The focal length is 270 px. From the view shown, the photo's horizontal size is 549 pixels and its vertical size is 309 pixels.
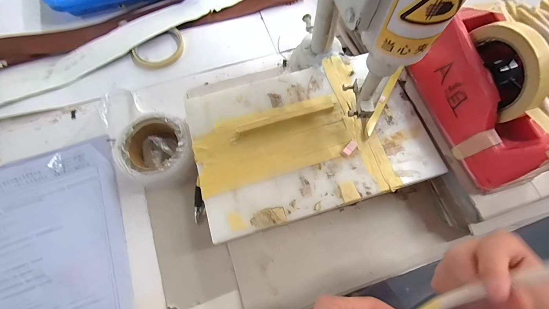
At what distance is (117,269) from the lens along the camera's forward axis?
0.356 m

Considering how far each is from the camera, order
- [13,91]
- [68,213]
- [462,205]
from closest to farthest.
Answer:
[462,205]
[68,213]
[13,91]

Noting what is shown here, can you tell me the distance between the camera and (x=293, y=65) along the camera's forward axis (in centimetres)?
43.5

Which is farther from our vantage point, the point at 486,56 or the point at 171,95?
the point at 171,95

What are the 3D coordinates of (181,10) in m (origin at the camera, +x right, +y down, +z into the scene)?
(-0.169, -0.263, 0.498)

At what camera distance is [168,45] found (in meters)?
0.480

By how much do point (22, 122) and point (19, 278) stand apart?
23.0 centimetres

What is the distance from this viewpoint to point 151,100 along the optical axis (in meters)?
0.448

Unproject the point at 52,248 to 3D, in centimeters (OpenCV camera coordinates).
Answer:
(-29.4, 12.5, 36.3)

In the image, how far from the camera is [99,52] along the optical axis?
46.8cm

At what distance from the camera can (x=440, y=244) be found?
0.365 m

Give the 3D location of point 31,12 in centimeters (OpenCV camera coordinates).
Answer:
(-44.3, -25.9, 49.8)

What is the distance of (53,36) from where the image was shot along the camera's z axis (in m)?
0.486

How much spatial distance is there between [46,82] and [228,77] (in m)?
0.292

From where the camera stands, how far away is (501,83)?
29.6 cm

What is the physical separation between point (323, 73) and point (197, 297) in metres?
0.343

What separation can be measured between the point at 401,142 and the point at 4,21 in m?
0.683

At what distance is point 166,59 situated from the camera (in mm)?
473

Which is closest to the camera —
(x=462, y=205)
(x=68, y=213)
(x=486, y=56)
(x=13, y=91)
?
(x=486, y=56)

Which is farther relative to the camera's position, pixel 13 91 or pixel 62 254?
pixel 13 91

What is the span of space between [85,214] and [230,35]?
370 millimetres

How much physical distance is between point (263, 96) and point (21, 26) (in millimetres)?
463

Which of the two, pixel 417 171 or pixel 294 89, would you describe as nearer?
pixel 417 171
